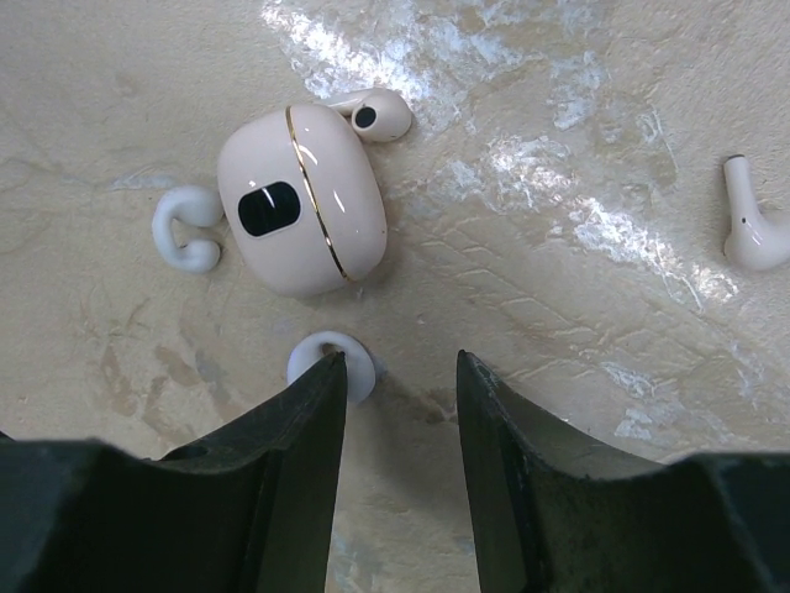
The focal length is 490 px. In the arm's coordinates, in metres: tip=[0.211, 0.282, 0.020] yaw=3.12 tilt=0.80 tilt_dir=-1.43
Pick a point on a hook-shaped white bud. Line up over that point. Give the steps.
Hook-shaped white bud: pixel (193, 204)
Going straight down, the gripper lands at: (405, 355)
Error right in the picture ≈ -0.063 m
Error up in the picture ≈ 0.049 m
Picture right, in the arm's axes = (cos(yaw), sin(yaw)) = (cos(3.12), sin(3.12)) = (-1.000, 0.022)
Picture up, in the arm's axes = (-sin(yaw), cos(yaw)) = (-0.022, -1.000)
Move = error right × picture right + error up × picture up = -0.063 × (-1.000, 0.022) + 0.049 × (-0.022, -1.000) = (0.062, -0.050) m
Target = tip + move = (0.211, 0.282) + (0.062, -0.050) = (0.273, 0.232) m
Distance to move = √(0.062² + (-0.050)²) = 0.080 m
Lined up to begin with (within 0.02 m)? 0.080 ≥ 0.02, so no
